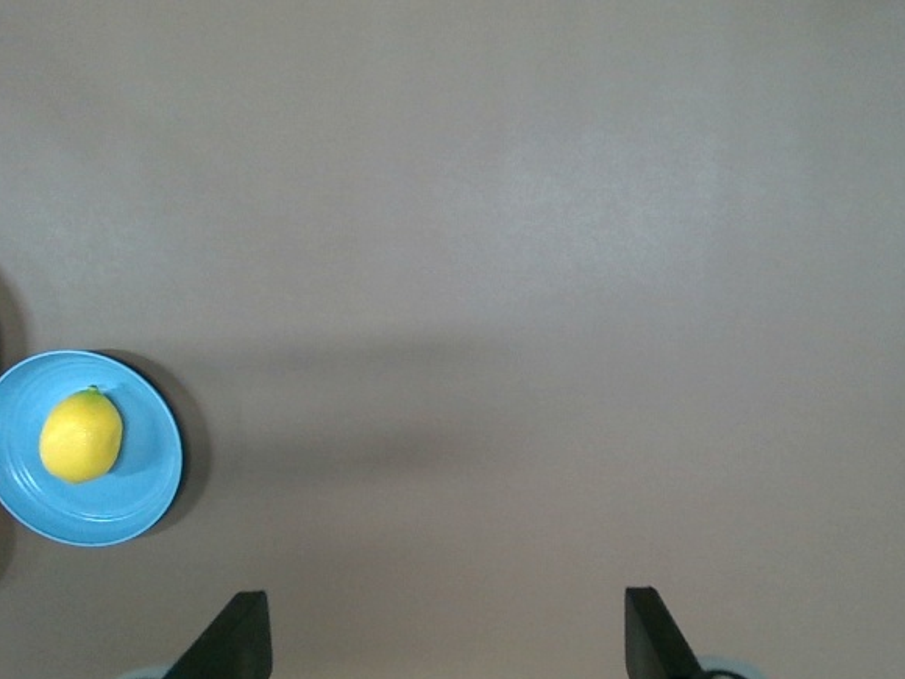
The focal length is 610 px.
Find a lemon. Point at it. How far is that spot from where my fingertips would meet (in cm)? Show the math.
Where the fingertips would meet: at (449, 597), depth ≈ 16.4 cm
Lemon: at (81, 433), depth ≈ 54.2 cm
Ahead = object depth − fingertip depth = 54.2 − 16.4 = 37.8 cm
Right of the fingertips ≈ -35.8 cm
Down from the fingertips ≈ -0.9 cm
Total distance = √(ahead² + right² + down²) = √(37.8² + (-35.8)² + (-0.9)²) = 52.1 cm
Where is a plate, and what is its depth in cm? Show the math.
Location: (105, 511)
Opposite edges: (84, 351), (84, 545)
Size in pixels = 545 − 351 = 194 px
Physical size ≈ 19.5 cm
Depth = focal length × physical size / size in pixels = 610 × 19.5 / 194 = 61.3 cm
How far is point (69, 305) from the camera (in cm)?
58.1
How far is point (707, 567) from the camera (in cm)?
61.9
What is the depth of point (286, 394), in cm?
59.4
